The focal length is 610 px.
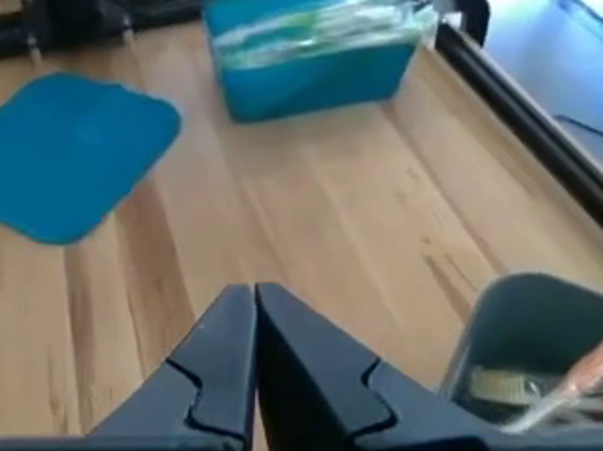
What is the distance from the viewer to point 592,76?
84.19 inches

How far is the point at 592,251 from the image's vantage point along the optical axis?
493 mm

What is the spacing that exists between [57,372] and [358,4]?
419 mm

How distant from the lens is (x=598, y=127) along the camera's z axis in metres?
1.962

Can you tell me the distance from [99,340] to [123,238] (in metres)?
0.094

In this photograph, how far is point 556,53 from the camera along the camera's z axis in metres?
2.221

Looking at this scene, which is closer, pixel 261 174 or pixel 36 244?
pixel 36 244

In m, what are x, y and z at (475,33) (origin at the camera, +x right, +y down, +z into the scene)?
(0.186, -0.212, 0.699)

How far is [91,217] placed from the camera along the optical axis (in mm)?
494

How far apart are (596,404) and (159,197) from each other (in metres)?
0.339

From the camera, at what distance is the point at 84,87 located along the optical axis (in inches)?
24.10

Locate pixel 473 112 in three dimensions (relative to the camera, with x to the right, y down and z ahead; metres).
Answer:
(0.157, -0.107, 0.600)

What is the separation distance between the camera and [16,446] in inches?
1.32

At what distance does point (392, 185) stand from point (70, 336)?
286 mm

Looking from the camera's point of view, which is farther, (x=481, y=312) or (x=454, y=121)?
(x=454, y=121)

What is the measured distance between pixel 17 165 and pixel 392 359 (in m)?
0.367

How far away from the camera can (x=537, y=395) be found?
0.380 metres

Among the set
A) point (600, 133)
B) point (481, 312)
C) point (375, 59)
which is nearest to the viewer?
point (481, 312)

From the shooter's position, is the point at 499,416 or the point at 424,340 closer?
the point at 499,416

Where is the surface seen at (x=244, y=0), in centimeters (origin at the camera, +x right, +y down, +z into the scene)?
(-5.8, -22.6, 60.7)

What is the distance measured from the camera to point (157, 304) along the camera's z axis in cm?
44.2

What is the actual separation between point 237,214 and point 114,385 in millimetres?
173

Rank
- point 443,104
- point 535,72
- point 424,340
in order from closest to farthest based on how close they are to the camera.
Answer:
1. point 424,340
2. point 443,104
3. point 535,72
